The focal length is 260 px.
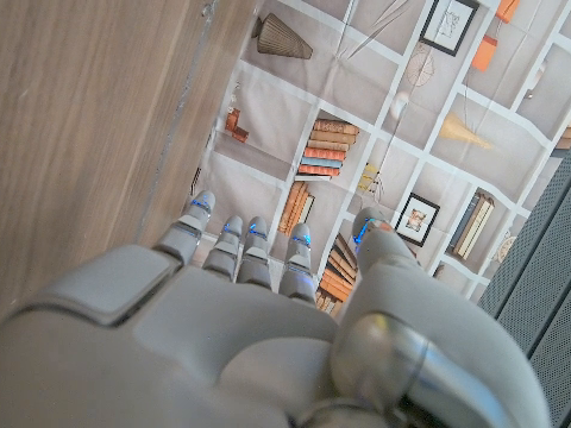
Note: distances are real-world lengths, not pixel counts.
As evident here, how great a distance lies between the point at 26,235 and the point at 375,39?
27.26 inches

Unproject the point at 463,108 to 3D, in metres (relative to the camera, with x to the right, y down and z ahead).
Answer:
(0.427, -0.234, 0.669)

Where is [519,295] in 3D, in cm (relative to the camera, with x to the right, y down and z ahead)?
(117.1, 38.2, 137.9)

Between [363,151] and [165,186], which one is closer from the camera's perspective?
[165,186]

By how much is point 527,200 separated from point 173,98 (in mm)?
899

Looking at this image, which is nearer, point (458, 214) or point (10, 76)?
point (10, 76)

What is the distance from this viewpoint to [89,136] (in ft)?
0.610

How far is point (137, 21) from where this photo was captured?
19.4 centimetres

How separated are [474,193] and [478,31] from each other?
0.348 m

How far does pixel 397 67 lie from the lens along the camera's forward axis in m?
0.632

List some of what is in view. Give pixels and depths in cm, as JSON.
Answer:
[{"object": "table", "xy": [29, 131], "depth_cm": 13.5}]

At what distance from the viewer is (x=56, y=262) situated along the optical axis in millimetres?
198

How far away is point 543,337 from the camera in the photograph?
1228 millimetres

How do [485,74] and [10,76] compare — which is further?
[485,74]

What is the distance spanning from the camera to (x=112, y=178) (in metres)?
0.239

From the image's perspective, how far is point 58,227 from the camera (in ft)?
0.615

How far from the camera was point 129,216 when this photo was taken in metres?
0.311

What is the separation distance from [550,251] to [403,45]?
133.9 centimetres
